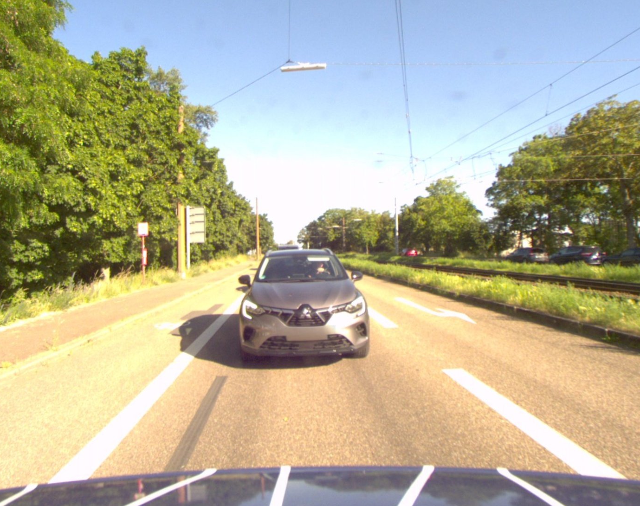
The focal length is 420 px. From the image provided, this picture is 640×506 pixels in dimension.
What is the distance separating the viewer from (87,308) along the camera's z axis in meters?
12.8

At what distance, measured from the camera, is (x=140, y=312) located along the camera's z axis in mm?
11606

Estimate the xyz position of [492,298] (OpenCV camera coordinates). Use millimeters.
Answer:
(4308, 1171, 11144)

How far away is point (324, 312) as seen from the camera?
207 inches

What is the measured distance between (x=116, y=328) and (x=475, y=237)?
62.7 meters

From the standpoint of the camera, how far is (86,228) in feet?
37.8

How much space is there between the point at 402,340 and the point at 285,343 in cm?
318

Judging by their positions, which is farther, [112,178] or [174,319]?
[112,178]

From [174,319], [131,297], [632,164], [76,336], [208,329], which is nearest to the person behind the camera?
[76,336]

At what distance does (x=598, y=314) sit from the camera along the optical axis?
7.71 meters

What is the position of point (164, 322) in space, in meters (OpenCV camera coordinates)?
(-3.95, 1.75, 10.30)

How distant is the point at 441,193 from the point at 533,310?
205 ft

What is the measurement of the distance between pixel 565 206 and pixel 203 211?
3826 cm

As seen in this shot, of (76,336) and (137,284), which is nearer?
(76,336)

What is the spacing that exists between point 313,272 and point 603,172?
3623cm

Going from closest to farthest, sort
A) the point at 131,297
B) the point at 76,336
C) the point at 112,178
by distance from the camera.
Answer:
the point at 76,336, the point at 112,178, the point at 131,297

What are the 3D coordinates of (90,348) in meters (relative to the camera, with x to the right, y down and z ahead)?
(-4.34, 1.79, 7.60)

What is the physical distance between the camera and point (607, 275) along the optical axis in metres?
18.6

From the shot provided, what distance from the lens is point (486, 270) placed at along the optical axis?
27.9 meters

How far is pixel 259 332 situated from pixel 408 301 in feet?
29.1

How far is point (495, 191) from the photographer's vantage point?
46.0 meters

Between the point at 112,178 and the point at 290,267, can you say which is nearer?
the point at 290,267

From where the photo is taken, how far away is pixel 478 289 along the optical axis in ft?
38.4
